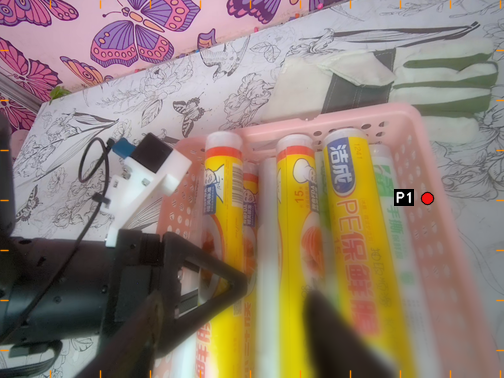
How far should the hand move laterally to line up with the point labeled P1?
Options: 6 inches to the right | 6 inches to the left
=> 6 inches to the right
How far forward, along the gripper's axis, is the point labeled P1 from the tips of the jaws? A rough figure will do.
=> 3 inches
